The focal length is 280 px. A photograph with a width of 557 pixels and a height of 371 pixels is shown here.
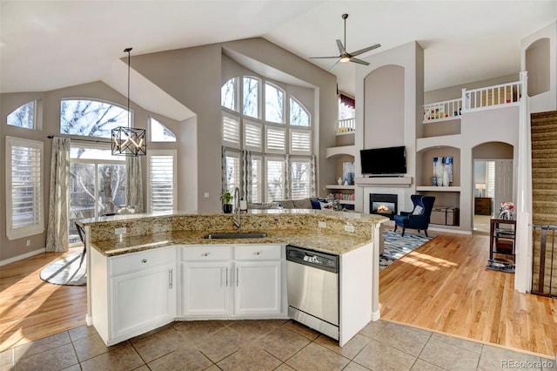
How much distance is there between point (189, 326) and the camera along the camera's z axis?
2814mm

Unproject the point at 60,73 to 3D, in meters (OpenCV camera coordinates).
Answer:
(-3.71, -1.90, 4.76)

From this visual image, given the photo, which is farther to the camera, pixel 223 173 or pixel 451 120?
pixel 451 120

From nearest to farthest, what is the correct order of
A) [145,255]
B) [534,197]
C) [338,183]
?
[145,255]
[534,197]
[338,183]

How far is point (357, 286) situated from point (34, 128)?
647 cm

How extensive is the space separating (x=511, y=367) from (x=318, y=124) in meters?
8.61

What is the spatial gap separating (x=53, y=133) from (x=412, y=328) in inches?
275

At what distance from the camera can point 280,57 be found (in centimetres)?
846

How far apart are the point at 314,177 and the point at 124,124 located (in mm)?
6073

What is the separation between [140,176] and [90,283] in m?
4.05

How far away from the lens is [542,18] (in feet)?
22.0

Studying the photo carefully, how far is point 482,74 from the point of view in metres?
9.93

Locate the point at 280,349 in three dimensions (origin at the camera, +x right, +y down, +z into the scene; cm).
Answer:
(2, 143, 243)

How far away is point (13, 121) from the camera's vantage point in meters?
5.05

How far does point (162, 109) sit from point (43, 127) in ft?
7.36

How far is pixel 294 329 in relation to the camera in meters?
2.75

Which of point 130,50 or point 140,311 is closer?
point 140,311

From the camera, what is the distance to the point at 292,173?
9656 millimetres

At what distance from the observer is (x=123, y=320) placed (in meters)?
2.51

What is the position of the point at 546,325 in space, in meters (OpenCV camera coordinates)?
(2.72, 1.42, 2.85)

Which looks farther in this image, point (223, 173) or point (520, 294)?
point (223, 173)

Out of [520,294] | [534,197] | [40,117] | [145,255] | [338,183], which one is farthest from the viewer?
[338,183]

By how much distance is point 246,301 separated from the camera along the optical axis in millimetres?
2846
